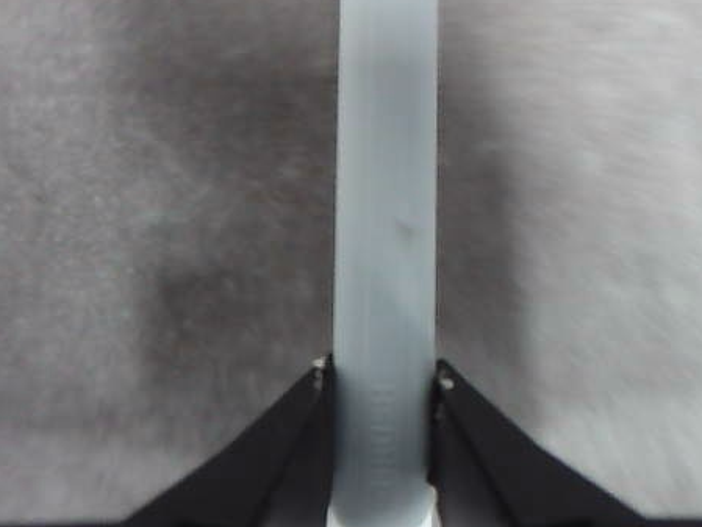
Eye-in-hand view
**Question:** Could you check if the spot at (352, 402) is closer to the camera than 28 cm?
Options: Yes | No
**Answer:** Yes

**Question:** Depth reading at the grey handle at (386, 179)?
Options: 4.9 cm | 7.7 cm | 11.9 cm | 3.2 cm
**Answer:** 11.9 cm

**Question:** what depth is the spot at (186, 382) at
Options: 34.6 cm | 16.8 cm
**Answer:** 16.8 cm

**Question:** how far away is the spot at (602, 260) from the grey handle at (386, 179)
Options: 5.0 cm | 30.5 cm | 16.7 cm | 9.1 cm
**Answer:** 9.1 cm

**Question:** Which is nearer to us in this shot, the spot at (114, 451) or the spot at (590, 154)?
Options: the spot at (590, 154) | the spot at (114, 451)
**Answer:** the spot at (114, 451)

**Question:** how far away is the spot at (591, 168) from the camera in this shot
Options: 32.6 cm | 19.1 cm
**Answer:** 19.1 cm

**Question:** How far into the scene is the spot at (24, 349), counting from the camera?
Options: 8.1 cm | 16.5 cm | 11.6 cm | 5.6 cm
**Answer:** 16.5 cm

